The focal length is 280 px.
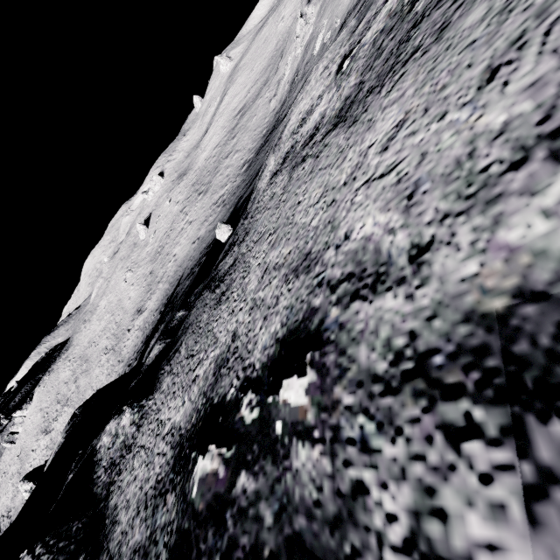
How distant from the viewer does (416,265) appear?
782 millimetres

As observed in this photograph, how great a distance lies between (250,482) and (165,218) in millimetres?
54056

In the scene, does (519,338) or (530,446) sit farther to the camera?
(519,338)

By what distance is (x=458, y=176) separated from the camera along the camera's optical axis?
0.76m

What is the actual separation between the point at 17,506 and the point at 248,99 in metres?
69.7

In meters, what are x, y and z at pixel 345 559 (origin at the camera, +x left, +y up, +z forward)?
(-0.14, -0.59, 0.60)

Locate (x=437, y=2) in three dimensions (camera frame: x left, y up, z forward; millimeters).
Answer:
(-702, 1242, 1252)

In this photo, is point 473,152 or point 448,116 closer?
point 473,152

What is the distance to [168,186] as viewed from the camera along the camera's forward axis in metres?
59.8

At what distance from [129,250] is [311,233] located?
222ft

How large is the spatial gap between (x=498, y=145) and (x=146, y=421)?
283 cm

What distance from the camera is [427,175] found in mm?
856

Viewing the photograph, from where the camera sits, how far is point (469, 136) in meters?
0.77

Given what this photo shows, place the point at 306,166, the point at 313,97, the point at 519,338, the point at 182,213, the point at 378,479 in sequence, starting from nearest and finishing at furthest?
the point at 519,338
the point at 378,479
the point at 306,166
the point at 313,97
the point at 182,213

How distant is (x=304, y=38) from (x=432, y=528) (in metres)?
31.4

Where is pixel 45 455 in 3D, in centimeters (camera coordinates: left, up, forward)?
(3760, -2808, 4481)

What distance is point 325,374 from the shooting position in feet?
2.72

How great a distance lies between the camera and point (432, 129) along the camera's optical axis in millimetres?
912

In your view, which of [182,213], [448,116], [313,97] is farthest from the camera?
[182,213]

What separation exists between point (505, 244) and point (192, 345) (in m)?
2.20

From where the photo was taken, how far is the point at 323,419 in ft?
2.56

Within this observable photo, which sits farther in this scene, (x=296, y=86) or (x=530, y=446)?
(x=296, y=86)

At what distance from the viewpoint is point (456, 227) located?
2.35 feet
